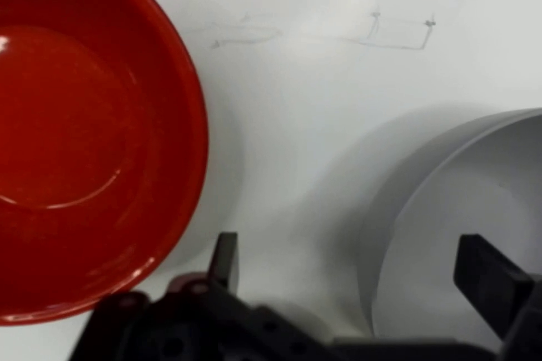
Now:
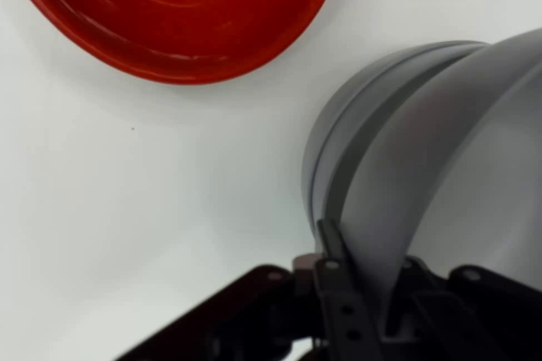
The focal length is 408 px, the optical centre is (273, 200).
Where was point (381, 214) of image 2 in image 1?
moved
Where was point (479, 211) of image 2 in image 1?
out of view
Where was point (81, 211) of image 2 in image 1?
out of view
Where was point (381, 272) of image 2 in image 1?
on the gripper
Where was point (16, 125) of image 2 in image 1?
out of view
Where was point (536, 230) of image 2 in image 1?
out of view
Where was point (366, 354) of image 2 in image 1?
on the gripper
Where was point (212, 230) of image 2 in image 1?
out of view
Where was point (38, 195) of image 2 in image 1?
out of view
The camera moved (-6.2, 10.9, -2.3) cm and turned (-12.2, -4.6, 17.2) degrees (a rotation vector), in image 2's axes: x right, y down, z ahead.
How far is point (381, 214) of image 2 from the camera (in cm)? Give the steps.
Match in image 1: it moved, so can't triangulate
Depth by eye ≈ 12.9 cm
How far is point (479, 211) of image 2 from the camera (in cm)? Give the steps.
Match in image 1: out of view, so can't triangulate
Depth by eye ≈ 21.9 cm
